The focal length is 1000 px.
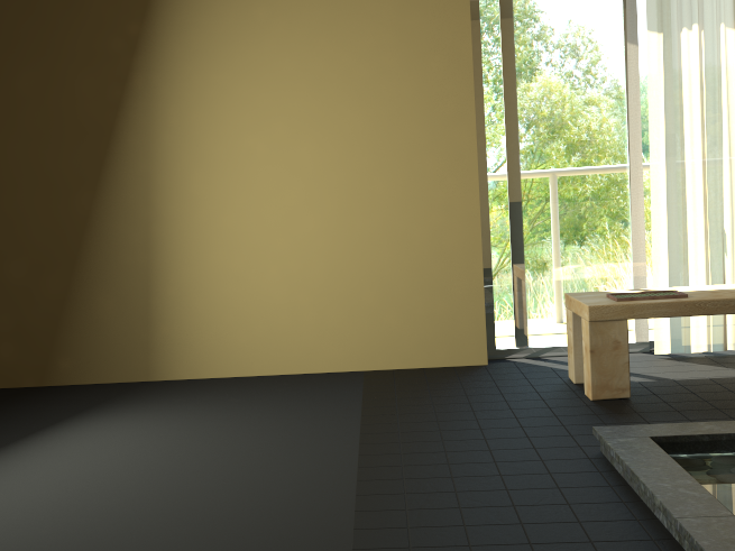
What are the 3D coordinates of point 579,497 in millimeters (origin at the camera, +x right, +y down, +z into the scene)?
(619, 652, 2978)

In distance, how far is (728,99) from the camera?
5.03 metres

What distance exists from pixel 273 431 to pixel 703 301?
6.03 ft

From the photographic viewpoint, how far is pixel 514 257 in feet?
17.4

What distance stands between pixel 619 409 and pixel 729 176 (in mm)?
1624

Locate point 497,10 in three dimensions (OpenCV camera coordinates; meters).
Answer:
(0.67, -1.37, 5.20)

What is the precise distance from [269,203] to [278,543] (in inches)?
106

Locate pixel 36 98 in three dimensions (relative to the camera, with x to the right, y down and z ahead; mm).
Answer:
(-1731, -929, 5091)

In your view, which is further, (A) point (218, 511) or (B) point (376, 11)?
(B) point (376, 11)

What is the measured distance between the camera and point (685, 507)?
8.56 feet

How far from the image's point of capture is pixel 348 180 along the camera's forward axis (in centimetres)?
512

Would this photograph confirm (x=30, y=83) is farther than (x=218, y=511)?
Yes

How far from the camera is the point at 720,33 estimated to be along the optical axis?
16.4ft

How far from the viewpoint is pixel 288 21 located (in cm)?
505

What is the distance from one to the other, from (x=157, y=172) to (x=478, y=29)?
1.82 m

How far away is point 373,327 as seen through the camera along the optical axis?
5181 mm

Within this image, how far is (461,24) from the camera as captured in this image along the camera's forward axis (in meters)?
5.04

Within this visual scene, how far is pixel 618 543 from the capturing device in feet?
8.52

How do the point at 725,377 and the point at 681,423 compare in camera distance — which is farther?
the point at 725,377

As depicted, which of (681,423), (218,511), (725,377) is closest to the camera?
(218,511)

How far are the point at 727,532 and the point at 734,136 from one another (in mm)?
3062

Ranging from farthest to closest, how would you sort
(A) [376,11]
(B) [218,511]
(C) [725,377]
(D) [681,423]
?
(A) [376,11], (C) [725,377], (D) [681,423], (B) [218,511]

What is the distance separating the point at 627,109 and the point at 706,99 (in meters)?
0.38
